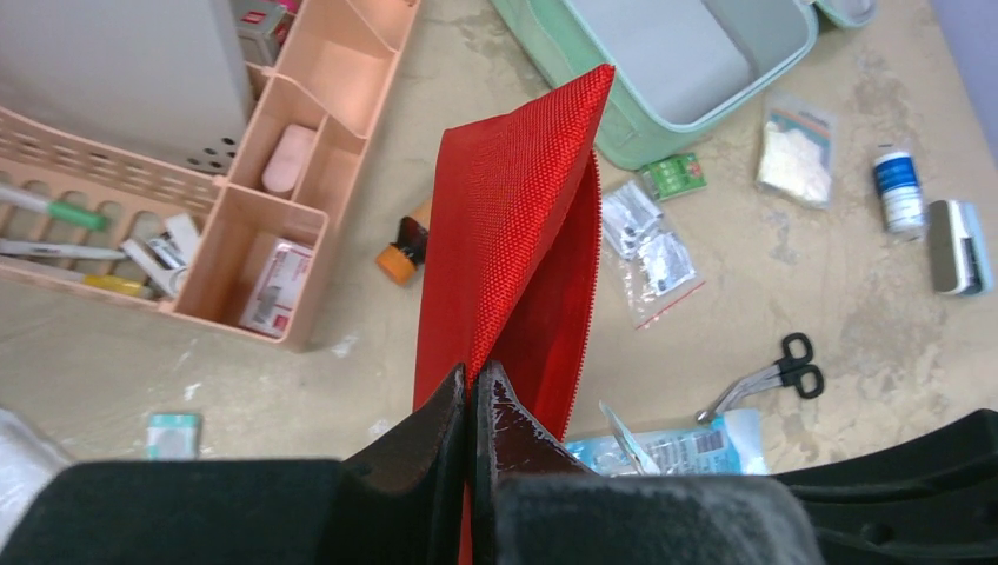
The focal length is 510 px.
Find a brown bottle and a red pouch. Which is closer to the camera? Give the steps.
Brown bottle: pixel (400, 259), depth ≈ 37.1 cm
Red pouch: pixel (514, 220), depth ≈ 13.2 cm
Depths: 13.2 < 37.1
Answer: red pouch
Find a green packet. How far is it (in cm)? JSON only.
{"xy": [673, 175], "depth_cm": 46.4}
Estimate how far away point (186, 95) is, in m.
0.306
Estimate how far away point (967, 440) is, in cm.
16.5
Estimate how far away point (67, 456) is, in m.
0.325
